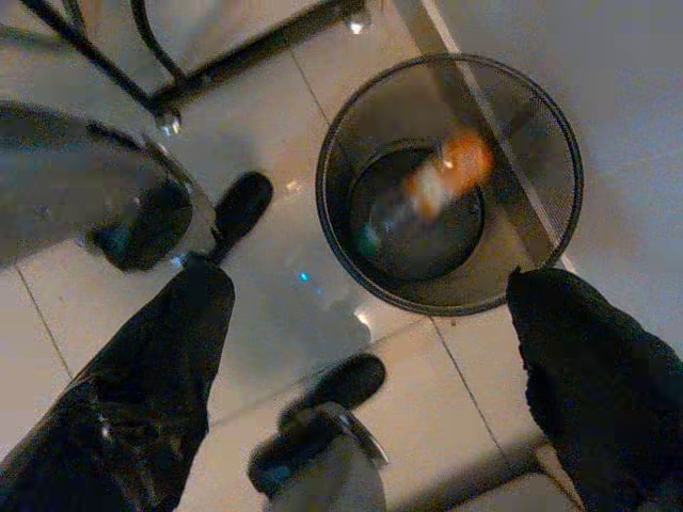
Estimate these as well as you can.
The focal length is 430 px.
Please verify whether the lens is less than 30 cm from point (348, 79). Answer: no
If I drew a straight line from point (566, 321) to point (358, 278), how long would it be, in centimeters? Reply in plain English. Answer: In the real scene, point (566, 321) and point (358, 278) are separated by 34.9 cm, point to point.
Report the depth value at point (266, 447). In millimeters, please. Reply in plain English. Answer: The camera is separated from point (266, 447) by 328 mm.
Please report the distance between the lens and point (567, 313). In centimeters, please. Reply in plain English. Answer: Along the camera's viewing axis, point (567, 313) is 8.0 cm out.
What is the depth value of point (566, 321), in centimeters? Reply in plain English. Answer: The camera is separated from point (566, 321) by 8.0 cm.
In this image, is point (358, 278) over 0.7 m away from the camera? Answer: no
